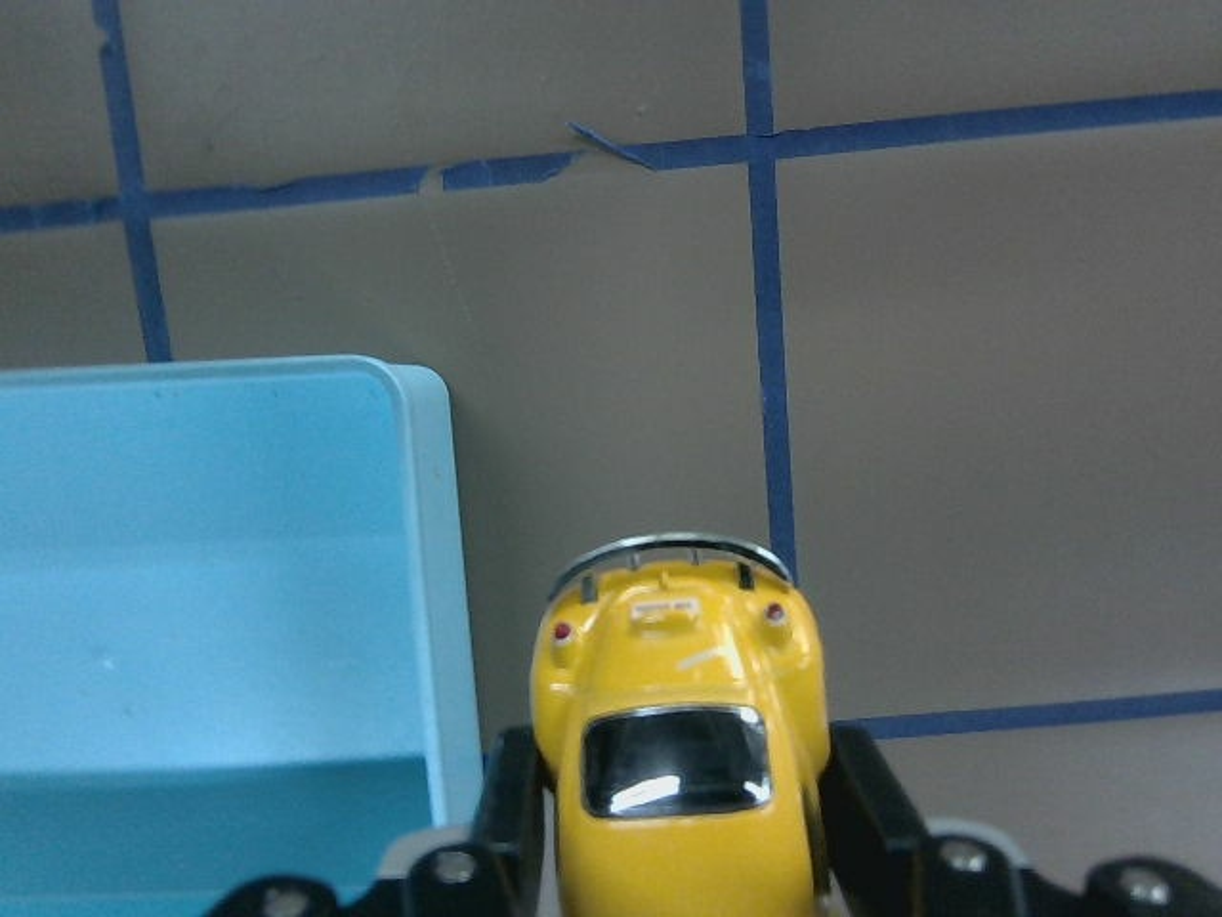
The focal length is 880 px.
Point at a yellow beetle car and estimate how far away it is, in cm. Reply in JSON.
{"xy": [676, 673], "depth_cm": 14.1}
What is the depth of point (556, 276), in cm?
33.8
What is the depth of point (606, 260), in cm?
33.7
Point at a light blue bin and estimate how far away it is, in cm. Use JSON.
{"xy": [239, 686], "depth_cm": 36.6}
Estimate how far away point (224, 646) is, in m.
0.36
